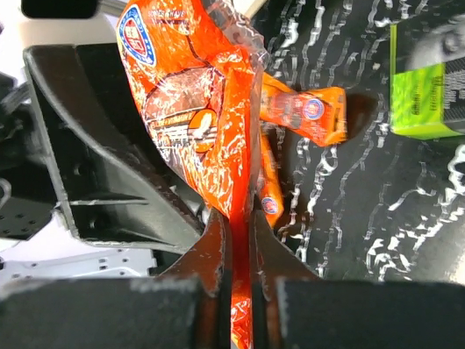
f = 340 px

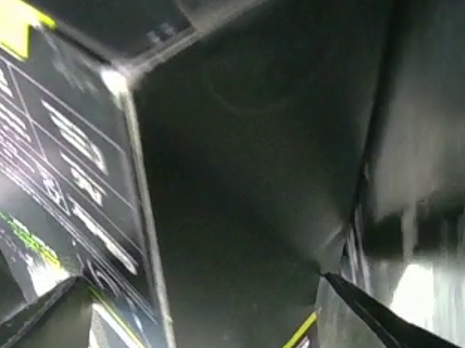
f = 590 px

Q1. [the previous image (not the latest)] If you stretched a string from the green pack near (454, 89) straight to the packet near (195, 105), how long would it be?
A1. Approximately 8.7 inches

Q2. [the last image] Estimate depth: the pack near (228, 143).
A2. Approximately 3.5 inches

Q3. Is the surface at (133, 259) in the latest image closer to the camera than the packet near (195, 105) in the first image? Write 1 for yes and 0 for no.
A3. 1

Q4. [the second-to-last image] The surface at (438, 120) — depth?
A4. Approximately 10.2 inches

